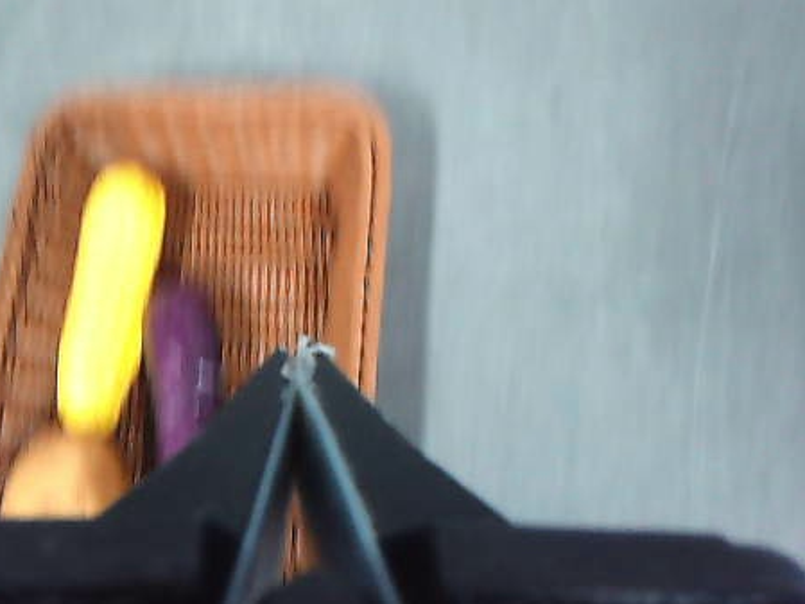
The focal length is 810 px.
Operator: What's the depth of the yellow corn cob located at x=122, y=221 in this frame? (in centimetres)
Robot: 41.7 cm
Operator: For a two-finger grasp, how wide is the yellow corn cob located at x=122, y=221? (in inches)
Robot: 1.5 in
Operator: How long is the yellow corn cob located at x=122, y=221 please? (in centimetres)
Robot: 13.8 cm
